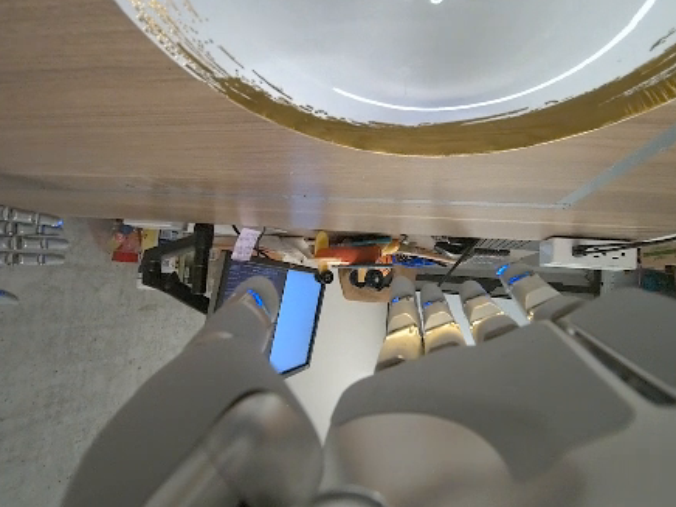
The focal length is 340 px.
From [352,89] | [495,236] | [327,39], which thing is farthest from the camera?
[495,236]

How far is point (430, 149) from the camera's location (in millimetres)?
259

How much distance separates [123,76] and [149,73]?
0.02 m

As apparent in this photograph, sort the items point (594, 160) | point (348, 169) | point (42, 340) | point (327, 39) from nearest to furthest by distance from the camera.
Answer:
point (327, 39), point (594, 160), point (348, 169), point (42, 340)

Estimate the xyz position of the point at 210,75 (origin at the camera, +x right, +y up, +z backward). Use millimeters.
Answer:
(-69, 90, -197)

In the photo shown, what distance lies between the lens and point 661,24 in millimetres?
139

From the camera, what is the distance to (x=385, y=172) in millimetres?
365

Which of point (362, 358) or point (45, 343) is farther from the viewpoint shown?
point (362, 358)

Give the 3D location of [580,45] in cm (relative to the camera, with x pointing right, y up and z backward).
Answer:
(11.6, 9.1, -15.6)

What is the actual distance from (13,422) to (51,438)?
0.466 feet

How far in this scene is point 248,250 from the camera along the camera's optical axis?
2.939ft

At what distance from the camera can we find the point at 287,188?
0.47 metres

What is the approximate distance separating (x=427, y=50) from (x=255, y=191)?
364 mm

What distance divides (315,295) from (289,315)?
19.2cm

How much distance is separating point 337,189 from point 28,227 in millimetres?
498

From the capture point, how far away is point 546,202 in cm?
41.0

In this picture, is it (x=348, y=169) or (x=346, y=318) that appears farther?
(x=346, y=318)

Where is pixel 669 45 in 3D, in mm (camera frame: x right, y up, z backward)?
(152, 88, -147)

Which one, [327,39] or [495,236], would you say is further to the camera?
[495,236]

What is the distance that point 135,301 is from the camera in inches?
55.95

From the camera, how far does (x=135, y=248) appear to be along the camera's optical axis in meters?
1.20

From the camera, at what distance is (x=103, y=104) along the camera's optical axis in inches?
11.25

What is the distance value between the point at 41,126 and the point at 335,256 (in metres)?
0.76
